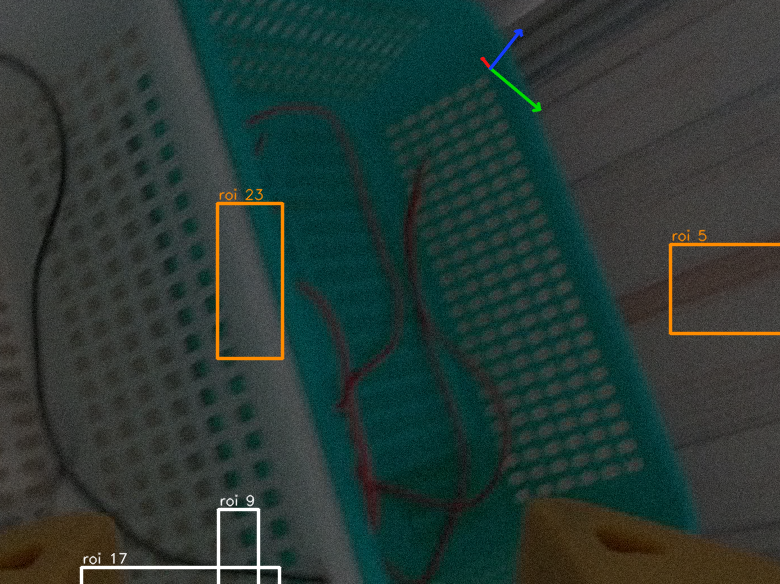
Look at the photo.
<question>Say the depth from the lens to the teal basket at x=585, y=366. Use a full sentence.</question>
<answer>The range from the camera to the teal basket at x=585, y=366 is 50.6 cm.</answer>
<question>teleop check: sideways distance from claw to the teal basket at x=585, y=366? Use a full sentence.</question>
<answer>Lining my fingers up with the teal basket at x=585, y=366 takes a sideways move of 15.8 cm right.</answer>
